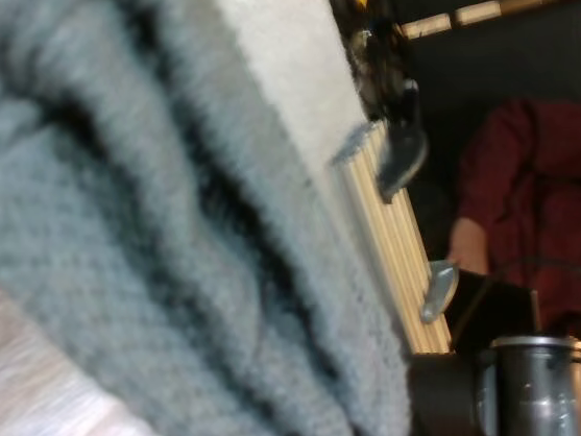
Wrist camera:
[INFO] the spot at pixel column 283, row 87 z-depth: 41.1 centimetres
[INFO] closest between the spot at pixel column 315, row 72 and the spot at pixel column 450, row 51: the spot at pixel column 315, row 72
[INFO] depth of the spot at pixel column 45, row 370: 24.2 centimetres
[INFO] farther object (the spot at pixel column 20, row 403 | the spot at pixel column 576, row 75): the spot at pixel column 576, row 75
